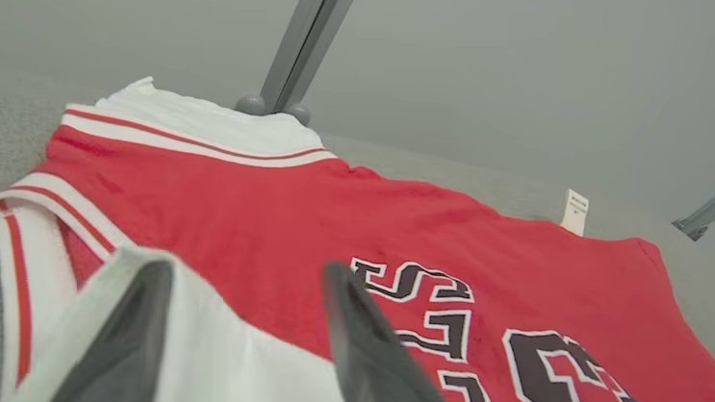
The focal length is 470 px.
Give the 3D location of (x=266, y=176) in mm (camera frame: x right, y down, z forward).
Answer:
(-50, -14, 259)

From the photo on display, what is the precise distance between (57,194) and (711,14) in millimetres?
940

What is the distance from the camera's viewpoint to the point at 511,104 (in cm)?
80.3

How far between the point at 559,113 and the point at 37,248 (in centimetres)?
83.9

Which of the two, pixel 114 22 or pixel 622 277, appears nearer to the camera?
pixel 622 277

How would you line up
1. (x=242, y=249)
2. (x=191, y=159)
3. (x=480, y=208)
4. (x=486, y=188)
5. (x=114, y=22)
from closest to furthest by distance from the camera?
(x=242, y=249) < (x=191, y=159) < (x=480, y=208) < (x=486, y=188) < (x=114, y=22)

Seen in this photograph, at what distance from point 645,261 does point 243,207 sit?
0.326 metres

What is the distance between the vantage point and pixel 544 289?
11.96 inches

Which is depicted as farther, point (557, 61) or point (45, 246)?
point (557, 61)

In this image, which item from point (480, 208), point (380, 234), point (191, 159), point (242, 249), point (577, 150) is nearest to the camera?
point (242, 249)

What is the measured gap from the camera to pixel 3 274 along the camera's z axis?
0.139m

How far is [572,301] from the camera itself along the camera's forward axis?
30.8 cm

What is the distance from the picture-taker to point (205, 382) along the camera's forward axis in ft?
0.465

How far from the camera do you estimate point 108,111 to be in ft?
0.771

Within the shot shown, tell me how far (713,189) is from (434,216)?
1168 millimetres

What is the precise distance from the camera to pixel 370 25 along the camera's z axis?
2.055 feet

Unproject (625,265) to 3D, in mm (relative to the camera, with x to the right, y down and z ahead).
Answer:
(195, 50, 386)

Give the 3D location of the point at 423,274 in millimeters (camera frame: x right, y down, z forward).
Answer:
(33, 39, 253)

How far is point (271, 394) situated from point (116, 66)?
0.512 m

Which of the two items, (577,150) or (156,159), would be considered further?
(577,150)

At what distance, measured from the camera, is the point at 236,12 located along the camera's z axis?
0.548 meters

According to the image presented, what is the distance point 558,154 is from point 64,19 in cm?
81.2

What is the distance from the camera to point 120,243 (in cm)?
17.3
